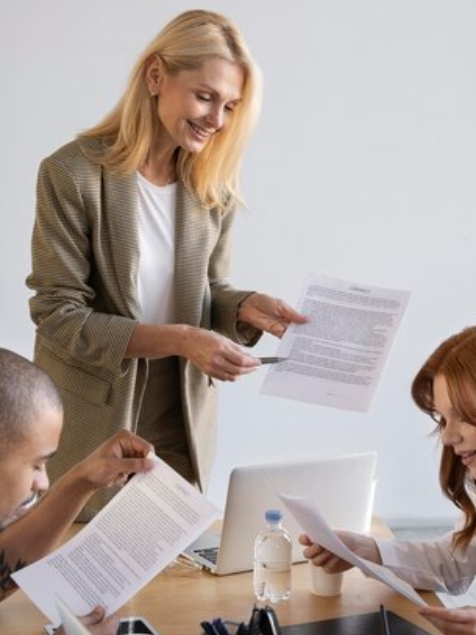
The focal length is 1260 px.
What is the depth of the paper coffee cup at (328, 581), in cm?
228.5
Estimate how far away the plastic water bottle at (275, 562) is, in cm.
232.8
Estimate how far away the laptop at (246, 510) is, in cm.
237.3
